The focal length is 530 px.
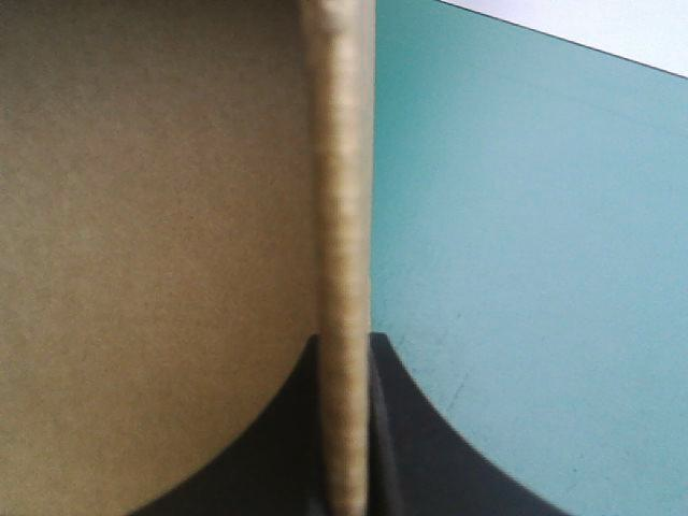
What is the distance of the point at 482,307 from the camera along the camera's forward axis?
0.356m

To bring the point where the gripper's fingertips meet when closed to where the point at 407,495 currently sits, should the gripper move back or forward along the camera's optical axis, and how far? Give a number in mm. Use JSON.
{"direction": "back", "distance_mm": 59}

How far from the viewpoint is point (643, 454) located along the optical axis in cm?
31.9

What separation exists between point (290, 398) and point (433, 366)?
271 mm

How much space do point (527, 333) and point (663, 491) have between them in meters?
0.114

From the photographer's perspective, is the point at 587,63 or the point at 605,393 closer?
the point at 605,393

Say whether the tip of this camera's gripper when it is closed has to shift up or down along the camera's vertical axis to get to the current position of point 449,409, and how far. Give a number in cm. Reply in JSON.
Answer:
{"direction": "down", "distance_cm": 7.8}

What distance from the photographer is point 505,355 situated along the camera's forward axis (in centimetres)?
34.4

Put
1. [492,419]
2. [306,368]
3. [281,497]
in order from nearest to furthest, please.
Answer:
[281,497] → [306,368] → [492,419]

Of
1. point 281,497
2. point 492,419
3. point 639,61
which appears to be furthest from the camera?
point 639,61

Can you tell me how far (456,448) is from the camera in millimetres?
76

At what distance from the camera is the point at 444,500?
6.2 cm

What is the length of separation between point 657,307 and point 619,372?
0.168 ft

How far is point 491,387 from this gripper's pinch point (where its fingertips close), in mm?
244

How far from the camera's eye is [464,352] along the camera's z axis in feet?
1.137

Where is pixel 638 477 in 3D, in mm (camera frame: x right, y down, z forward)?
(173, 144, 315)

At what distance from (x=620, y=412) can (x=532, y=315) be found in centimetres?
7.5

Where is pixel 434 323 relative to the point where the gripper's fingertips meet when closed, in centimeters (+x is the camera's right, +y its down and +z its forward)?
(6.0, 2.8, 23.2)

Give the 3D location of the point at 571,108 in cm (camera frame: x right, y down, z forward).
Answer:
(17.4, -9.5, 40.7)

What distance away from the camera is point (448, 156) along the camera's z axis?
1.312 ft

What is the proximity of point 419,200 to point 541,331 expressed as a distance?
0.121m

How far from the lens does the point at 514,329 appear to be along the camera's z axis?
0.350 metres

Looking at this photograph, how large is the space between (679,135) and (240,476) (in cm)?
42.8

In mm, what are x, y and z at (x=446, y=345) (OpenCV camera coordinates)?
(68, 74, 349)

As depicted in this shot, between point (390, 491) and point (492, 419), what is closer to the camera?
point (390, 491)

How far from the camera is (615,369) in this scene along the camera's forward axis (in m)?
0.337

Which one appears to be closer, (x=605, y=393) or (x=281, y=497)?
(x=281, y=497)
